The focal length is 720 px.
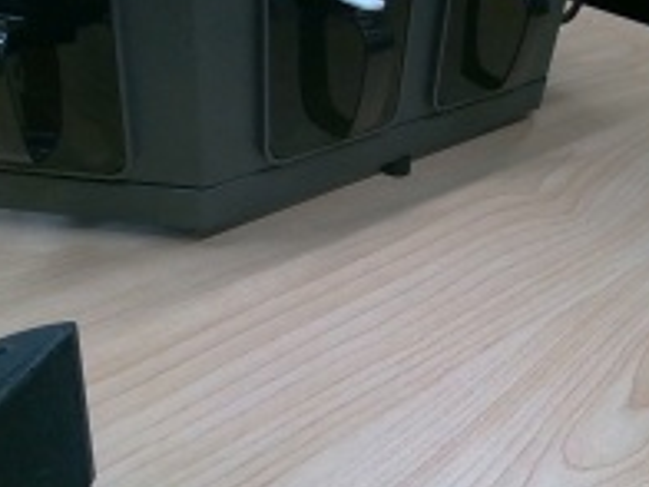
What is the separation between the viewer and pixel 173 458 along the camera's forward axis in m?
0.24

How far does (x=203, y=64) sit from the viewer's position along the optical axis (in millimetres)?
323

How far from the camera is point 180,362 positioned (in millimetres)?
284

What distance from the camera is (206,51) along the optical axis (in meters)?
0.32

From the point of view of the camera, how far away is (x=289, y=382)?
277 millimetres

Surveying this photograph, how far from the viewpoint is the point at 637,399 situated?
0.908ft

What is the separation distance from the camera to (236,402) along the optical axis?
26.6 centimetres

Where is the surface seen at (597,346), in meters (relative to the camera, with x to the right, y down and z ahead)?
(0.118, 0.044, 0.304)

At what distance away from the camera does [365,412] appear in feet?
0.87

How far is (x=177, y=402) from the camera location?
0.870ft
